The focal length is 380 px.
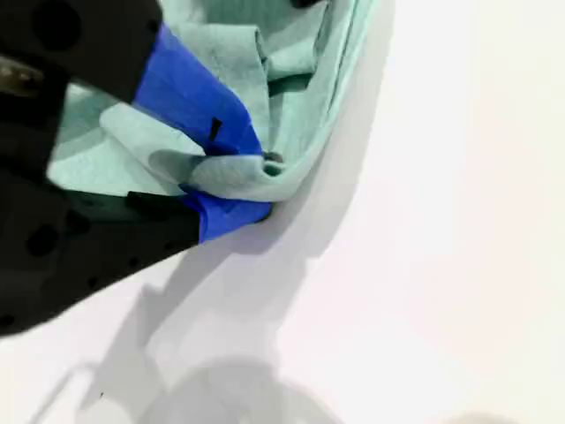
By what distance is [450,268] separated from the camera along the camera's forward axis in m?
0.12

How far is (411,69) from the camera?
152 mm

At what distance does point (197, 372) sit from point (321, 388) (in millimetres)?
49

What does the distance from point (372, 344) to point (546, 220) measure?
0.07 m

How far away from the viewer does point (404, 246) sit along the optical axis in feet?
0.42

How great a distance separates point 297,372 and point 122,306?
0.09 m

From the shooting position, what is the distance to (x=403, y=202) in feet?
0.44

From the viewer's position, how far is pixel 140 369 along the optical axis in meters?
0.15

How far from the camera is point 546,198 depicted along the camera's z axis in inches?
4.57

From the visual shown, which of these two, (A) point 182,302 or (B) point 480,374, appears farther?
(A) point 182,302

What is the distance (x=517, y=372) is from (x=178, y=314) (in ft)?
0.39

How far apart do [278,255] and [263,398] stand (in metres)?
0.05

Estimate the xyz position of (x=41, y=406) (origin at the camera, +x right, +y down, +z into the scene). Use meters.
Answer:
(-0.111, 0.095, 0.167)

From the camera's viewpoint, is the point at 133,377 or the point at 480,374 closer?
the point at 480,374

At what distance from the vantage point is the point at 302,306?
134 mm

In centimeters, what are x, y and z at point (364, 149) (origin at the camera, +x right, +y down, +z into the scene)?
(2.4, -2.4, 14.8)

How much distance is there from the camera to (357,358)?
0.396ft

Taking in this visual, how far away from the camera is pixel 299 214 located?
0.15 meters

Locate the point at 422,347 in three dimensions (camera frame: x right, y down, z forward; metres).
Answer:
(0.036, 0.047, 0.114)

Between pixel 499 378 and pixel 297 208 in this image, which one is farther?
pixel 297 208

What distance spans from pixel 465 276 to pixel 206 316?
0.10 metres
